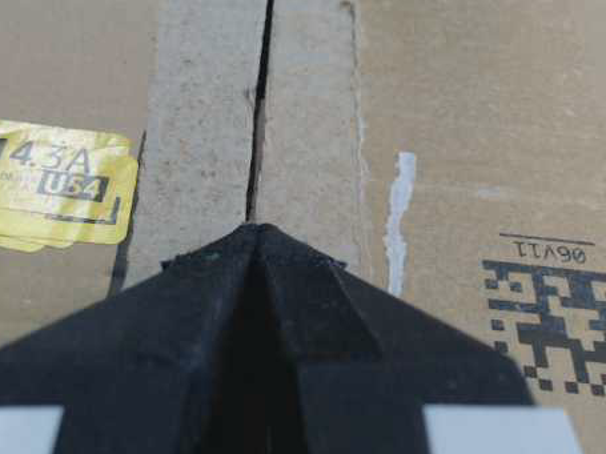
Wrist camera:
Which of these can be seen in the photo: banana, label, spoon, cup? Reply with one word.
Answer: Label
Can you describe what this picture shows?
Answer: A dark gripper is held close to a brown cardboard surface with a gap down the middle, yellow labels on the left and a printed black code on the right.
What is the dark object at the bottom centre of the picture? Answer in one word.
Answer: Gripper
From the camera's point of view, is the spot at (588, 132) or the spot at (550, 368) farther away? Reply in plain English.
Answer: The more distant is the spot at (588, 132).
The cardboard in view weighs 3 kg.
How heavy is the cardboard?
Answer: 3 kg
